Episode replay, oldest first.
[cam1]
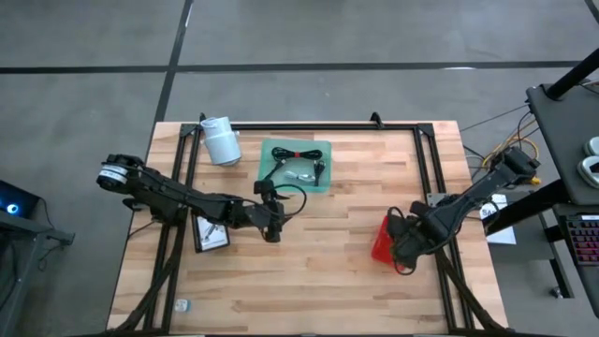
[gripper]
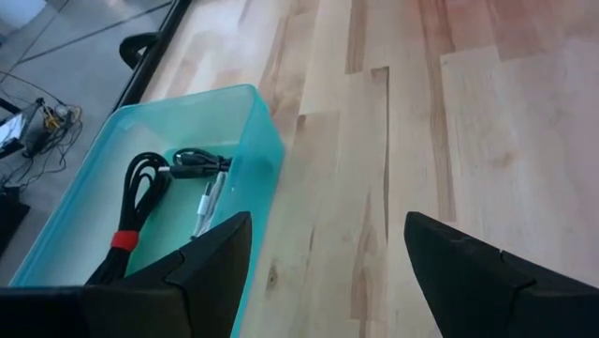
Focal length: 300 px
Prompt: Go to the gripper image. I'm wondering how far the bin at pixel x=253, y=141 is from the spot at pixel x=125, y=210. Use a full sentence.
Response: The distance of the spot at pixel x=125, y=210 from the bin at pixel x=253, y=141 is about 16.0 cm.

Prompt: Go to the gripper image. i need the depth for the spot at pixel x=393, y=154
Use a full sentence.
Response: The distance between the lens and the spot at pixel x=393, y=154 is 28.6 cm.

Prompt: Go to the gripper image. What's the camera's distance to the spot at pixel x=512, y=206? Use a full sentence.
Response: Relative to the camera, the spot at pixel x=512, y=206 sits at a depth of 22.6 cm.

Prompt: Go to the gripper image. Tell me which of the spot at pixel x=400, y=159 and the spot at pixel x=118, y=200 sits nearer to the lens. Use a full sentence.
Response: Of the spot at pixel x=400, y=159 and the spot at pixel x=118, y=200, the lower depth value goes to the spot at pixel x=400, y=159.

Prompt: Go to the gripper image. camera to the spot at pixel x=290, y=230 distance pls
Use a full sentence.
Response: The spot at pixel x=290, y=230 lies at roughly 28.8 cm from the camera.

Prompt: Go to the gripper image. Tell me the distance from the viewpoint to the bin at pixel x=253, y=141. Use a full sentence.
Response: Looking through the camera, the bin at pixel x=253, y=141 is about 24.8 cm away.

